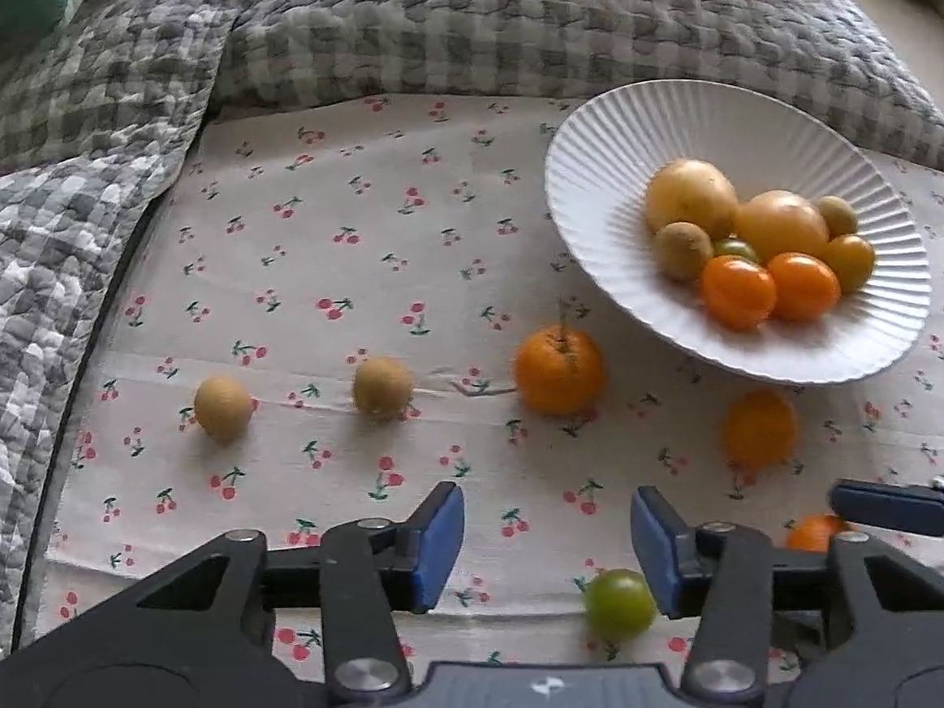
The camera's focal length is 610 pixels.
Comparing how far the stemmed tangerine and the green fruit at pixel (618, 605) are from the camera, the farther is the stemmed tangerine.
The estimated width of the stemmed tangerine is 3.8cm.
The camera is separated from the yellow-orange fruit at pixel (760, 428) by 24.9cm.
